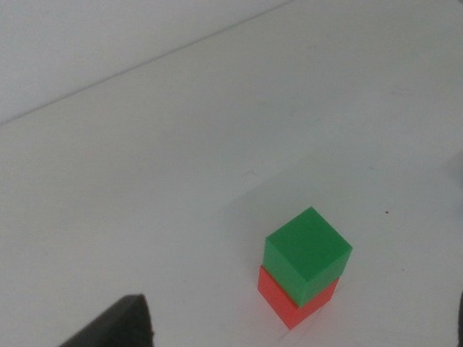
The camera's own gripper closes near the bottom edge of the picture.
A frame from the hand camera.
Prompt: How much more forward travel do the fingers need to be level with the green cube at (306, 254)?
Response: 25.0 centimetres from the fingertips.

